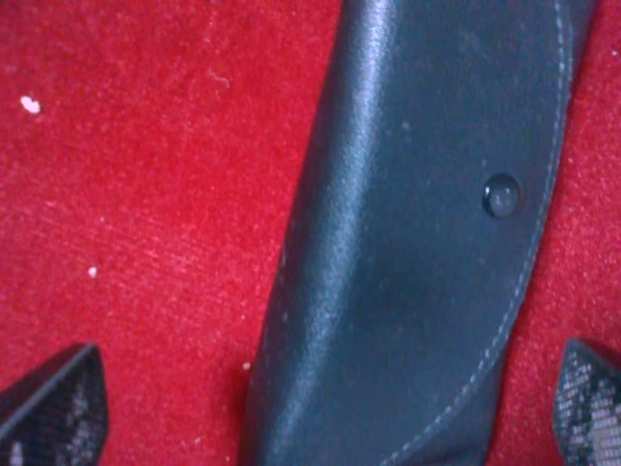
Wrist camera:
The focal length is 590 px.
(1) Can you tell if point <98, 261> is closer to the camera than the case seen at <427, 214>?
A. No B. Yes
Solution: A
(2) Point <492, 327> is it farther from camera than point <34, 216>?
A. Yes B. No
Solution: B
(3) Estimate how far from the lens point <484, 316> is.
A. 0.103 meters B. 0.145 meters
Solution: B
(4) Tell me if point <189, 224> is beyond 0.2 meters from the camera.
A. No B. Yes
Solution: A
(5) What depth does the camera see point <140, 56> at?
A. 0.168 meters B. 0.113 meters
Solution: A
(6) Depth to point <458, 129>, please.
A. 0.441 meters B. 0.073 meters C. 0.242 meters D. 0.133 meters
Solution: D
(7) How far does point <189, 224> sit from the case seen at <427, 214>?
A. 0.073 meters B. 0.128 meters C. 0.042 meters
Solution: A
